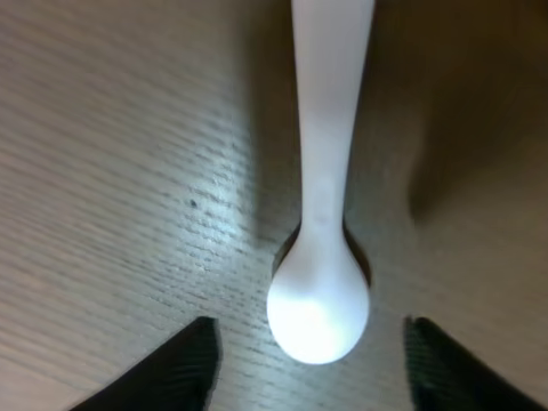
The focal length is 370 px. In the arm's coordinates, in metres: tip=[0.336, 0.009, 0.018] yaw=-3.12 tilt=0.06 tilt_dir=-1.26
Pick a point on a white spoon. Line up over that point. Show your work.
White spoon: at (319, 291)
Where the gripper would land: (305, 304)
Gap right in the picture: about 0.004 m
Gap up in the picture: about 0.004 m
Picture right, in the arm's axes = (cos(yaw), sin(yaw)) = (cos(-3.12), sin(-3.12)) = (-1.000, -0.022)
Picture up, in the arm's axes = (-sin(yaw), cos(yaw)) = (0.022, -1.000)
Move = gap right * picture right + gap up * picture up = 0.004 * (-1.000, -0.022) + 0.004 * (0.022, -1.000) = (-0.004, -0.004) m
Target = tip + move = (0.336, 0.009) + (-0.004, -0.004) = (0.332, 0.005) m
Distance to move = sqrt((-0.004)^2 + (-0.004)^2) = 0.006 m
Lined up already (within 0.02 m)? 0.006 < 0.02, so yes
